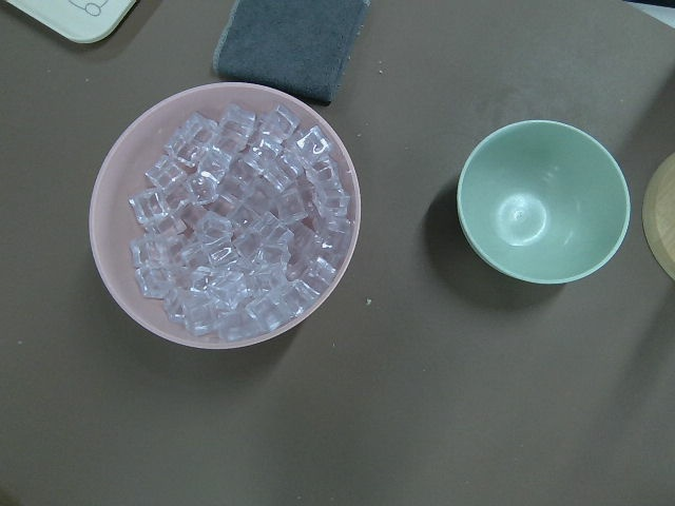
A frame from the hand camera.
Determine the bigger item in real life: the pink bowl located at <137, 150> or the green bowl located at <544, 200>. the pink bowl
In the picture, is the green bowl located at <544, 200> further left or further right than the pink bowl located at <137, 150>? right
